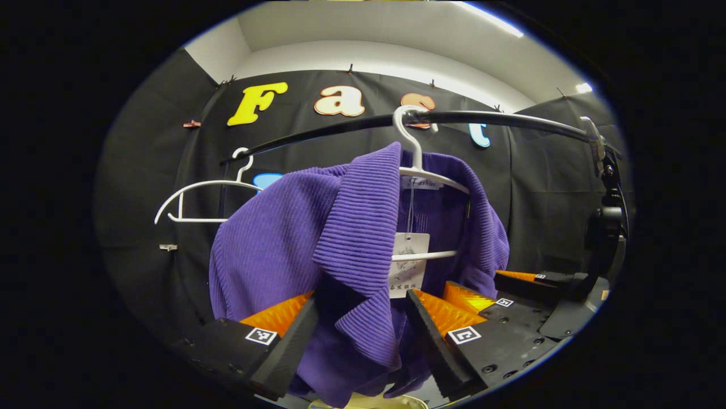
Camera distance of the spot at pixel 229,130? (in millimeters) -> Somewhere near 675 mm.
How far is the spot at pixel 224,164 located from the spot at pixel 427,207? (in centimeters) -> Straight line: 51.7 cm.
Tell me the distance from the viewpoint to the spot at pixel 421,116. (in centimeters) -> Roughly 15.6 cm from the viewpoint.
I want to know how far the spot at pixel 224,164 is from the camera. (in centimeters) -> I'd say 38.7 cm.
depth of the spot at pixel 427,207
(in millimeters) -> That's 170 mm.
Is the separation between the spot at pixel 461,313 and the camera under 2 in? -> No
